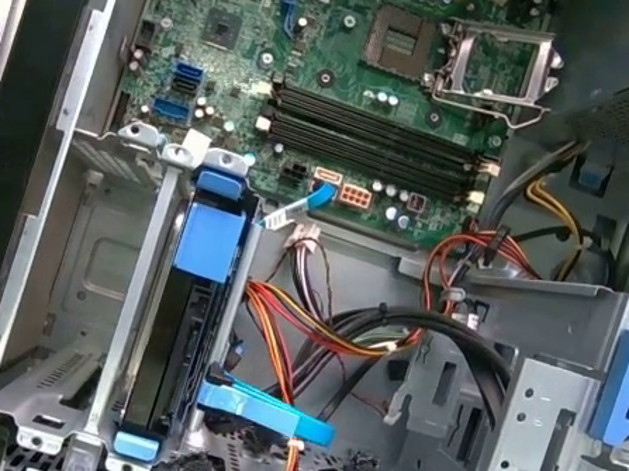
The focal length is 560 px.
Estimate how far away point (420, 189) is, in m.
0.36
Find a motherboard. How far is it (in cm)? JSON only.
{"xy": [366, 61], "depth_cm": 35.8}
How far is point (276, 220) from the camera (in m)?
0.31
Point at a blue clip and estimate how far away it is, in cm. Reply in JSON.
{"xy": [241, 401], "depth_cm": 19.4}
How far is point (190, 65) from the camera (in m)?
0.34
